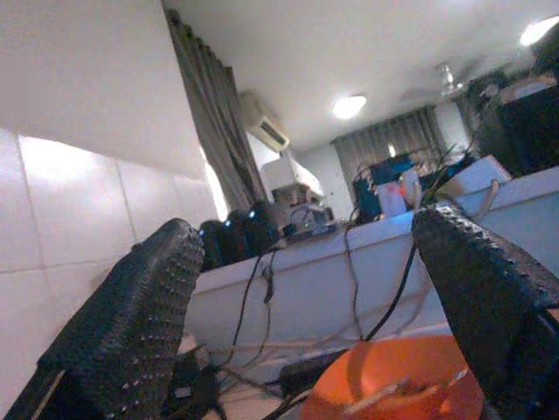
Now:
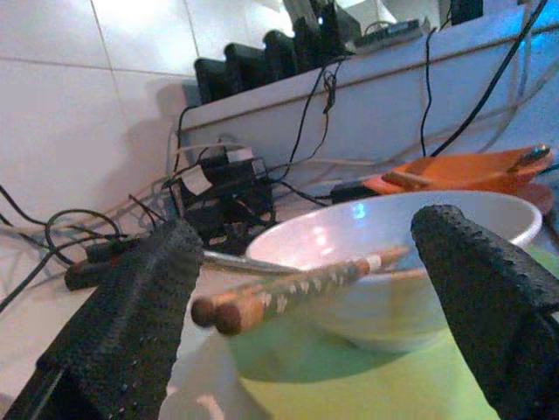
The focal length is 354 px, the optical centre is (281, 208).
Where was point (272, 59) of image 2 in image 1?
[211, 244]
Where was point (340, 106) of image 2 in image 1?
[278, 289]
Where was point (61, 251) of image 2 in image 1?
out of view
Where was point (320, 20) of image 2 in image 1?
[252, 213]
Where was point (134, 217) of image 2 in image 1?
out of view
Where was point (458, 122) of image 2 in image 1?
[383, 301]
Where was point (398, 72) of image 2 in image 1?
[326, 260]
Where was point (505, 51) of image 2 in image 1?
[407, 243]
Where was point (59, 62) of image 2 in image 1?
out of view
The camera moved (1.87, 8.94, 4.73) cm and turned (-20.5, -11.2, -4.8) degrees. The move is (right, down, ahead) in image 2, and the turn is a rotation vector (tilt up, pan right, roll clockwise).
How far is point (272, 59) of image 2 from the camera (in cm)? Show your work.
In image 1: (211, 244)
Lens distortion: small
Corrected for the turn = (211, 244) rotated by (20.5, 11.2, 4.8) degrees = (283, 112)
Disparity in y = 112 - 59 = 53 px
Pixels from centre = 112 - 208 = -96 px
Depth = (focal length * move down - pixels from centre * move ahead) / disparity = (354 * 8.94 - (-96) * 4.73) / 53 = (3164.76 - (-454.08)) / 53 = 3618.84 / 53 = 68.3 cm
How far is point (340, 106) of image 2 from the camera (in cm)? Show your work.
In image 1: (278, 289)
Lens distortion: small
Corrected for the turn = (278, 289) rotated by (20.5, 11.2, 4.8) degrees = (347, 163)
Disparity in y = 163 - 106 = 57 px
Pixels from centre = 163 - 208 = -45 px
Depth = (focal length * move down - pixels from centre * move ahead) / disparity = (354 * 8.94 - (-45) * 4.73) / 57 = (3164.76 - (-212.85)) / 57 = 3377.61 / 57 = 59.3 cm
